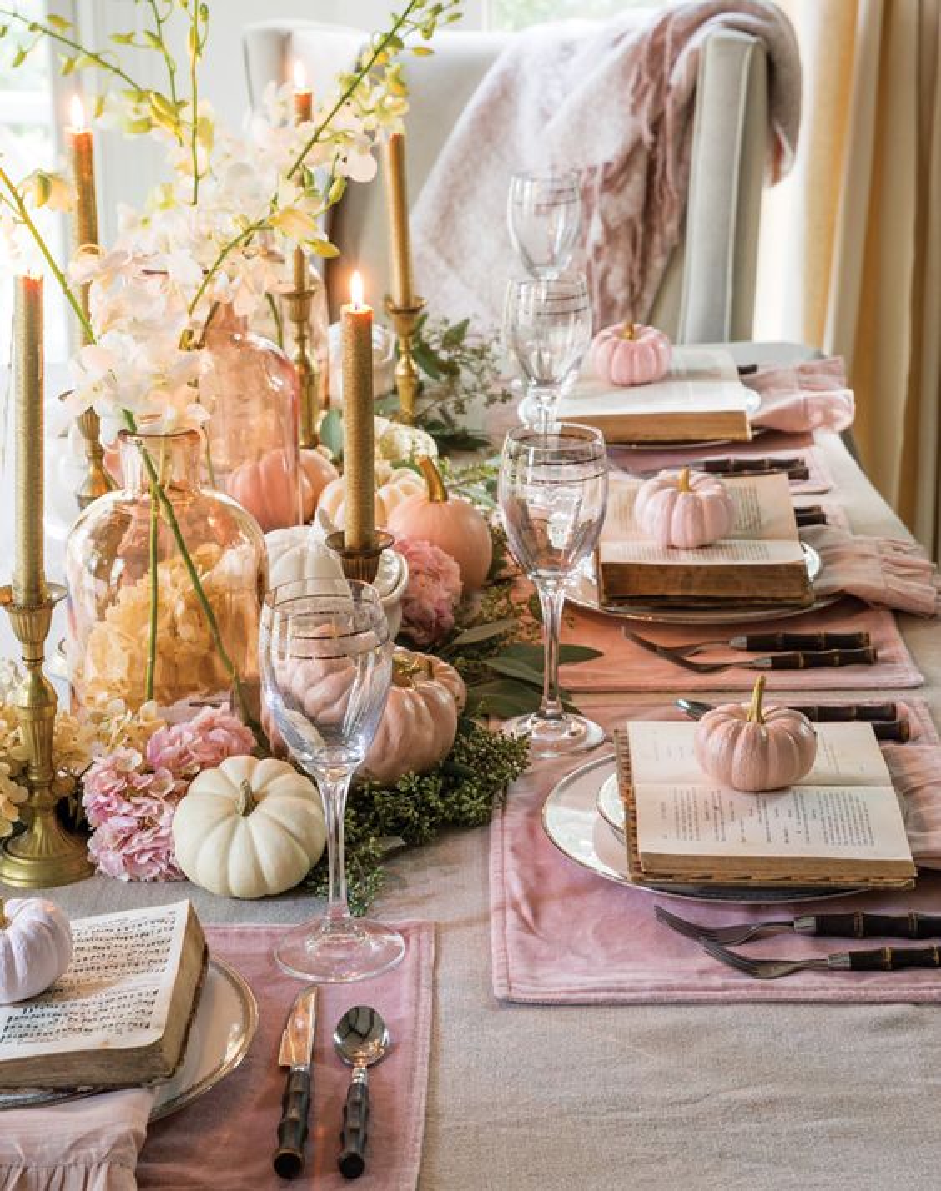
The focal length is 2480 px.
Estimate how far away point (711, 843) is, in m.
1.51
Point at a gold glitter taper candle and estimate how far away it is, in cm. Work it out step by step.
Location: (27, 442)
Endpoints: (27, 276), (27, 606)
Span in the image = 606 - 276 = 330 px
Physical span ~ 20.3 cm
Distance from the camera = focal length * physical span / span in the image = 2480 * 20.3 / 330 = 152.6 cm
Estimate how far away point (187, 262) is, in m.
1.63
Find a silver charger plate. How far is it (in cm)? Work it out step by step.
Location: (609, 853)
Endpoints: (543, 806), (856, 893)
Span in the image = sqrt((856 - 543)**2 + (893 - 806)**2) = 325 px
Physical span ~ 21.0 cm
Distance from the camera = focal length * physical span / span in the image = 2480 * 21.0 / 325 = 160.2 cm
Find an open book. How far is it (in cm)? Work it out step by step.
Location: (759, 824)
Endpoints: (623, 798), (903, 828)
Span in the image = sqrt((903 - 623)**2 + (828 - 798)**2) = 282 px
Physical span ~ 17.5 cm
Distance from the camera = focal length * physical span / span in the image = 2480 * 17.5 / 282 = 153.9 cm
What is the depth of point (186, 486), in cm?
165.5
